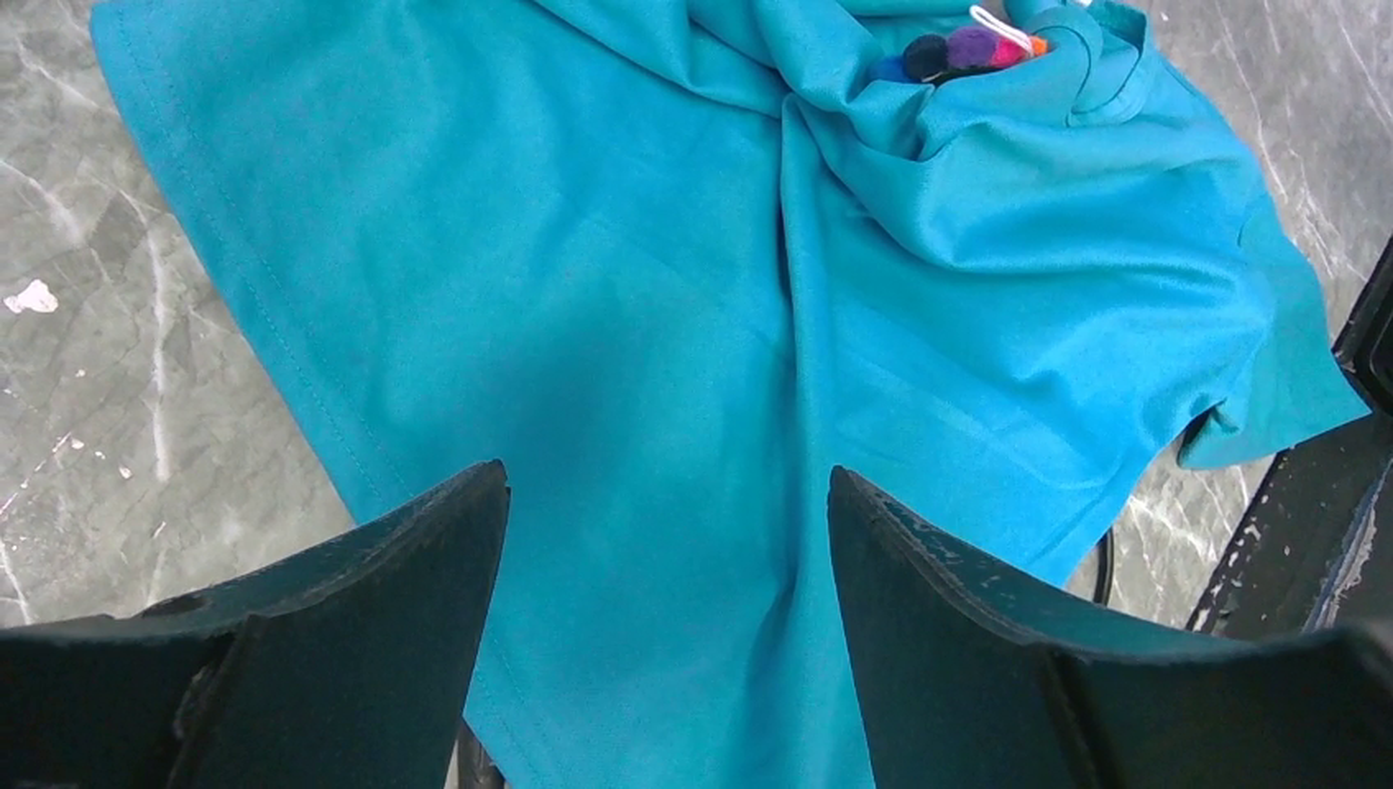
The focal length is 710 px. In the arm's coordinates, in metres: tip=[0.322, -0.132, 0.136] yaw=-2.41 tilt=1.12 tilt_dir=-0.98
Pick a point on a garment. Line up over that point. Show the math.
Garment: at (631, 255)
Going straight down, the gripper lands at: (586, 510)
Error right in the picture ≈ 0.014 m
Error up in the picture ≈ 0.099 m
Picture right, in the arm's axes = (cos(yaw), sin(yaw)) = (cos(-2.41), sin(-2.41)) = (-0.744, -0.668)
Picture up, in the arm's axes = (-sin(yaw), cos(yaw)) = (0.668, -0.744)
Move = error right * picture right + error up * picture up = 0.014 * (-0.744, -0.668) + 0.099 * (0.668, -0.744) = (0.056, -0.083) m
Target = tip + move = (0.322, -0.132) + (0.056, -0.083) = (0.378, -0.215) m
Length of the move = sqrt(0.056^2 + (-0.083)^2) = 0.100 m
Already lined up (within 0.02 m)? 0.100 >= 0.02, so no
